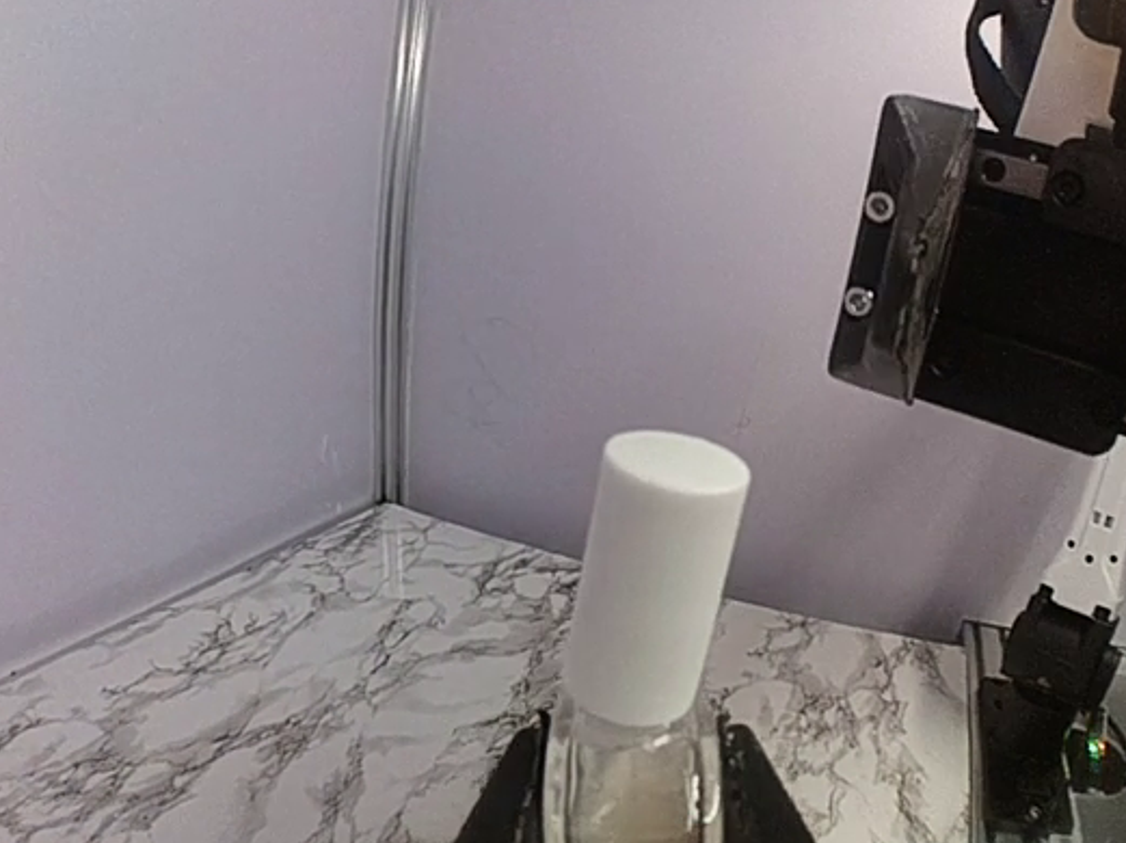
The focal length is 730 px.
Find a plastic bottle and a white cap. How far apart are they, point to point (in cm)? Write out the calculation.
Plastic bottle: at (629, 785), depth ≈ 7.4 cm
White cap: at (673, 489), depth ≈ 7.2 cm
Difference across the image ≈ 3.5 cm
Depth difference = 7.4 - 7.2 = 0.2 cm
Total distance = √(difference across the image² + depth difference²) = √(3.5² + 0.2²) = 3.5 cm
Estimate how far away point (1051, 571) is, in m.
0.448
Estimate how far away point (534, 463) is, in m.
0.861
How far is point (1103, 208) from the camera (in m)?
0.127
